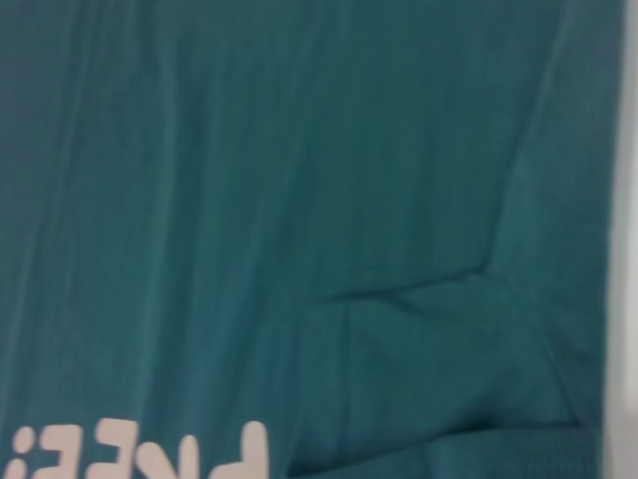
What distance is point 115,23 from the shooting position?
0.45 metres

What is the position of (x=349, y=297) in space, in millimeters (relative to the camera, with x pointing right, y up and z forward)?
(12, -24, 273)

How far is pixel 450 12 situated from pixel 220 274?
15.7cm

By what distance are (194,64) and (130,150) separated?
2.42 inches

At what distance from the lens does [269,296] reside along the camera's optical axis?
0.975ft

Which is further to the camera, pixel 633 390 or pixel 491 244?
pixel 491 244

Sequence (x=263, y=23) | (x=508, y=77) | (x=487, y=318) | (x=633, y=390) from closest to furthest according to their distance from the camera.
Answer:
(x=633, y=390), (x=487, y=318), (x=508, y=77), (x=263, y=23)

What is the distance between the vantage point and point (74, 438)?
33.7 centimetres

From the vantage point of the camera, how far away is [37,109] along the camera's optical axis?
466mm

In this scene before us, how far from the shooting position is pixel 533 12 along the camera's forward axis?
10.66 inches

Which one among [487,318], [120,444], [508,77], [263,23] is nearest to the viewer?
[487,318]

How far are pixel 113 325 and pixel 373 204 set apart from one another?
157mm

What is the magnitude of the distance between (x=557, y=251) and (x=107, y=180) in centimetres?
26.5

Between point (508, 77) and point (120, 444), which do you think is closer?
point (508, 77)

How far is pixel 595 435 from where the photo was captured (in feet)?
0.67

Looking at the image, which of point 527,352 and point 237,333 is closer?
point 527,352

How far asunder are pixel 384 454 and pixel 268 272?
3.89 inches

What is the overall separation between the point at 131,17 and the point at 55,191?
0.12 meters

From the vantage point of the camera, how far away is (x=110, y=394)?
33.4cm

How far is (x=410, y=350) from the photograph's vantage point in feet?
0.82

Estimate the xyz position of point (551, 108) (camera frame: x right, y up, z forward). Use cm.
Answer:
(8.7, 4.9, 25.2)

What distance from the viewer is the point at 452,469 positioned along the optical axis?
0.737ft

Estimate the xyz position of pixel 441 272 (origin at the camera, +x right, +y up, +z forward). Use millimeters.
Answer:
(46, -12, 253)
